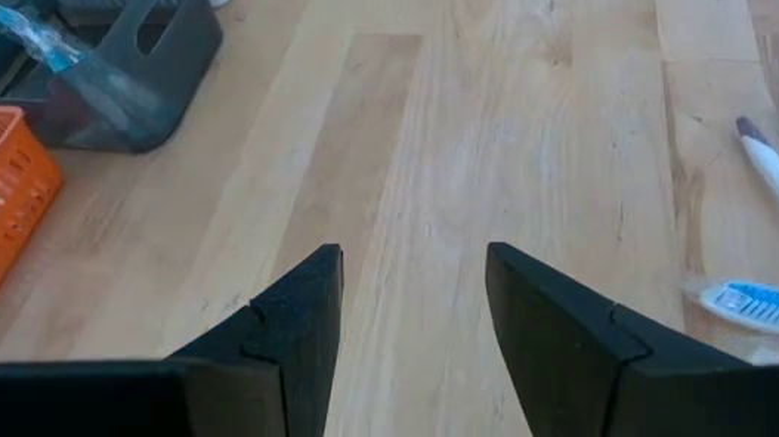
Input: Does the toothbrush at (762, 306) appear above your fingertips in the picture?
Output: No.
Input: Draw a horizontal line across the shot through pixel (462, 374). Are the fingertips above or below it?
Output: The fingertips appear above pixel (462, 374) in the shot.
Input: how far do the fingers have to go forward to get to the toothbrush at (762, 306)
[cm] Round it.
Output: 6 centimetres from the fingertips.
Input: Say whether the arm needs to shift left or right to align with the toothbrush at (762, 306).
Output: Confirmed: right.
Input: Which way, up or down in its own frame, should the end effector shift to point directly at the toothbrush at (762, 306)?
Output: Go down.
